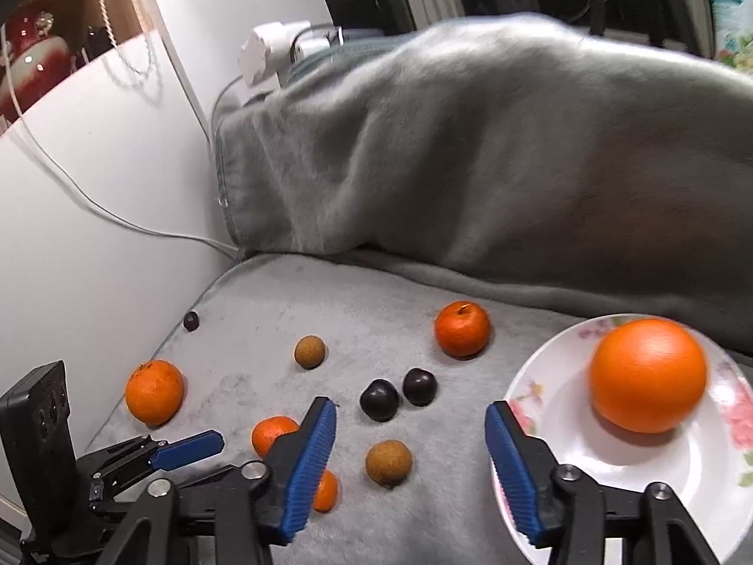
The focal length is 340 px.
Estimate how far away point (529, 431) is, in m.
0.17
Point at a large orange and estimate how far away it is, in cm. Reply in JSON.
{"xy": [647, 369], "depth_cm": 13.4}
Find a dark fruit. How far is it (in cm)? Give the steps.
Position in the image: (379, 401)
Edge pixels: (366, 415), (394, 387)
Apparent span = √((394 - 366)² + (415 - 387)²) = 40 px
True span ≈ 2.7 cm
Distance from the camera = focal length · true span / apparent span = 340 · 2.7 / 40 = 23.0 cm
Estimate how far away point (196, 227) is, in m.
0.38
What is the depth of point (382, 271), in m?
0.34
